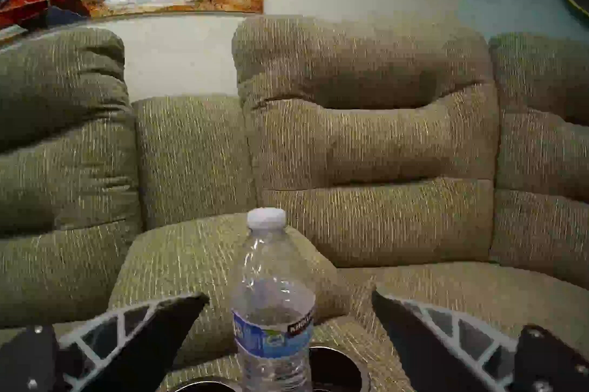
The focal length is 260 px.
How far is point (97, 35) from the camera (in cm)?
49.4
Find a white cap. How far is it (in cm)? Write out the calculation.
Location: (261, 218)
Endpoints: (247, 219), (285, 218)
Size in pixels = √((285 − 247)² + (219 − 218)²) = 38 px
Physical size ≈ 2.7 cm
Distance = focal length × physical size / size in pixels = 260 × 2.7 / 38 = 18.5 cm
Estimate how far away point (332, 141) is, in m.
0.626
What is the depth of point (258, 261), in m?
0.179
